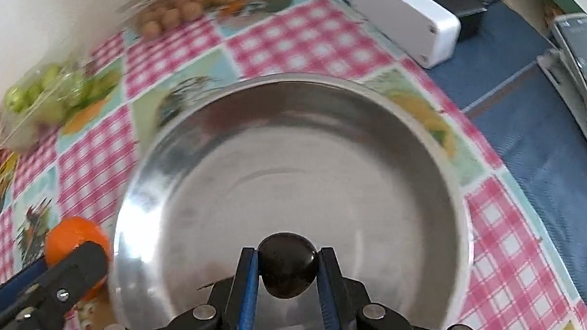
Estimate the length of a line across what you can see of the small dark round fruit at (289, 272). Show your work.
True span ≈ 2.7 cm
Endpoints: (286, 232), (291, 298)
Span in pixels = √((291 - 286)² + (298 - 232)²) = 66 px
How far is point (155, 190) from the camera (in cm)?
20.7
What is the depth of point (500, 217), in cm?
15.7
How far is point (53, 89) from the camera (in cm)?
25.9
